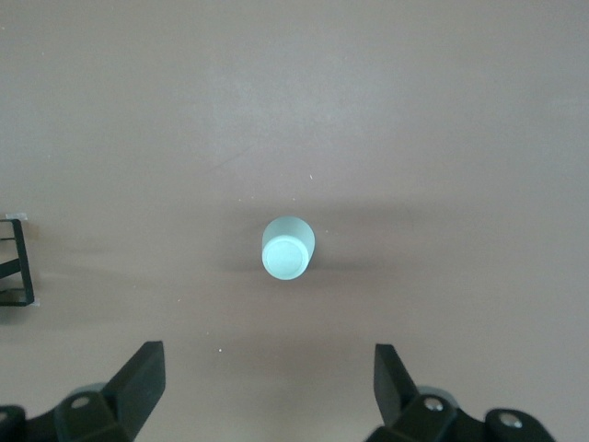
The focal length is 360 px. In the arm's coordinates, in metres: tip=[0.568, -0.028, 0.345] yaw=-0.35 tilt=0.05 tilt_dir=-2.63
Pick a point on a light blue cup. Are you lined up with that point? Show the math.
Light blue cup: pixel (289, 238)
Going straight down, the gripper lands at: (293, 236)
Error right in the image: about -0.005 m
Error up in the image: about -0.002 m
Image right, in the arm's axes = (cos(yaw), sin(yaw)) = (cos(-0.35), sin(-0.35)) = (0.939, -0.343)
Image up, in the arm's axes = (-sin(yaw), cos(yaw)) = (0.343, 0.939)
Move = error right * image right + error up * image up = -0.005 * (0.939, -0.343) + (-0.002) * (0.343, 0.939) = (-0.005, 0.000) m
Target = tip + move = (0.568, -0.028) + (-0.005, 0.000) = (0.563, -0.028) m
Distance to move = sqrt((-0.005)^2 + 0.000^2) = 0.005 m
Lined up (within 0.02 m)? 0.005 < 0.02, so yes
